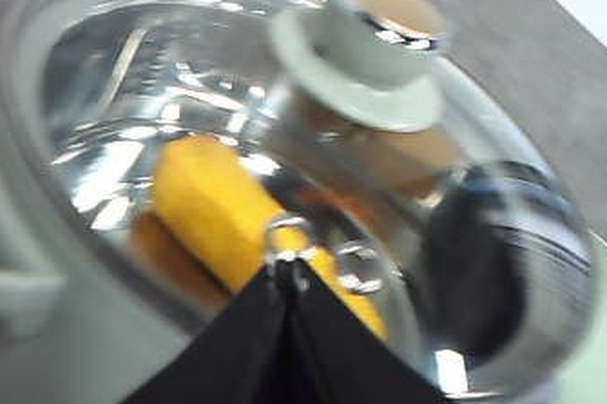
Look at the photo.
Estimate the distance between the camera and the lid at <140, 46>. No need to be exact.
Roughly 364 mm from the viewpoint.

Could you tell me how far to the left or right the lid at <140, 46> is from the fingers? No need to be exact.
I'd say 64 mm left.

